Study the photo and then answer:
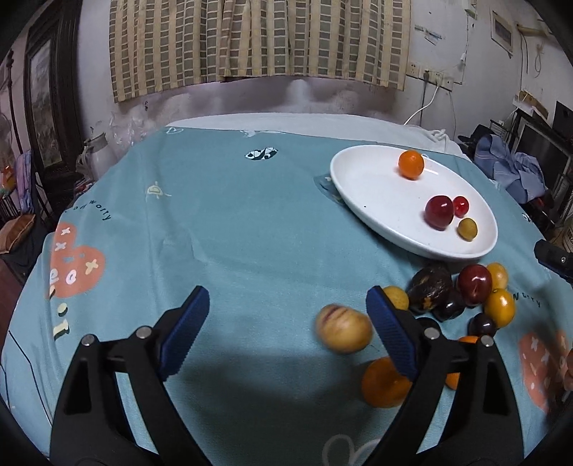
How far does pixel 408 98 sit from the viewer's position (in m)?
0.89

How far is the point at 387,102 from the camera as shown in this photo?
36.35 inches

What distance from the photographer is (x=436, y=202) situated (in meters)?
0.22

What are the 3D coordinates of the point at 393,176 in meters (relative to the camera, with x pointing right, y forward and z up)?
(0.172, 0.317, 0.081)

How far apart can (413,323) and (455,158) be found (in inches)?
18.98

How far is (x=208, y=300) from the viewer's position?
0.357 ft

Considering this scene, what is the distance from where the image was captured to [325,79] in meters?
0.87

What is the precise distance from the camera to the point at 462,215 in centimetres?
24.1

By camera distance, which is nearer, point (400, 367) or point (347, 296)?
point (400, 367)

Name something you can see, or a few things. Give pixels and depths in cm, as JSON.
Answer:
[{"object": "blurred tan fruit", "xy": [342, 333], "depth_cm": 12.3}, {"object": "large orange fruit", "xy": [385, 383], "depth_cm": 9.4}, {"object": "teal tablecloth", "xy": [233, 233], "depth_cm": 22.2}]

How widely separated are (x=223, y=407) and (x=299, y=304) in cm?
9.9

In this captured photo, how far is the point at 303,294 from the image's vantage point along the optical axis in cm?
17.4

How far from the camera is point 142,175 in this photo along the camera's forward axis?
11.31 inches

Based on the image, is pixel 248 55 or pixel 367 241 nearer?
pixel 367 241

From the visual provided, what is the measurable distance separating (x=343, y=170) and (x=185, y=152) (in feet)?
0.95

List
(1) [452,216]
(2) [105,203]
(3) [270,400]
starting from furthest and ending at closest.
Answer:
1. (2) [105,203]
2. (1) [452,216]
3. (3) [270,400]

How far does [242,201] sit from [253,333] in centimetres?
16.0

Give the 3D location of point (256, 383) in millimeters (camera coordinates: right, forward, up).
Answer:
(-20, 120, -105)
